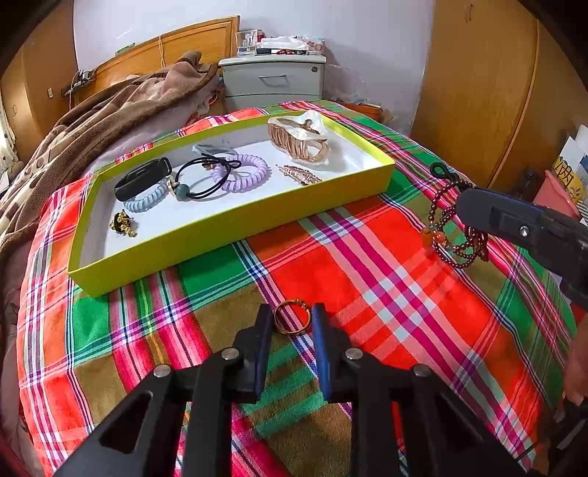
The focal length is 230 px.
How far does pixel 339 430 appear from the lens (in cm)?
8.5

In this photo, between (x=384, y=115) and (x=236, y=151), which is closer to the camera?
(x=236, y=151)

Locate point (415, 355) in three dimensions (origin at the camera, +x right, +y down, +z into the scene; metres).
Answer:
(0.074, 0.061, 0.108)

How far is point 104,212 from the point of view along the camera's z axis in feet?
0.57

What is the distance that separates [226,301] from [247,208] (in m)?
0.06

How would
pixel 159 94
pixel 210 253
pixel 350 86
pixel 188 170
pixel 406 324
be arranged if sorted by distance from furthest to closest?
1. pixel 350 86
2. pixel 159 94
3. pixel 188 170
4. pixel 210 253
5. pixel 406 324

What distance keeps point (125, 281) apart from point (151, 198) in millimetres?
86

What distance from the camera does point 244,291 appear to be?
13.4 centimetres

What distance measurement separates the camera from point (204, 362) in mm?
71

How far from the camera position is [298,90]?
0.70 m

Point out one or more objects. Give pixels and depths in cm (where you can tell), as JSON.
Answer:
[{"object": "plaid cloth", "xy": [368, 257], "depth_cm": 15.2}, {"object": "dark bead bracelet", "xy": [456, 228]}, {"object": "yellow-green tray", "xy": [235, 224], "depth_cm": 14.2}, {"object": "purple coil tie", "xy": [246, 173]}, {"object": "brown blanket", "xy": [110, 110]}, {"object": "grey nightstand", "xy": [274, 81], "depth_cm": 66.8}]

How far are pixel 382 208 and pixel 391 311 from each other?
9.5 centimetres

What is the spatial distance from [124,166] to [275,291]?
221 millimetres

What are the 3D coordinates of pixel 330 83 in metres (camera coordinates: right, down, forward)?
(0.191, -0.803, 0.842)

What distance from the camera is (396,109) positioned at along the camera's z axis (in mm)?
1045

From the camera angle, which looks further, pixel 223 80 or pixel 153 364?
pixel 223 80

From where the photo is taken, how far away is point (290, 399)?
9.7cm

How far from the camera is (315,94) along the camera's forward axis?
70.9 cm
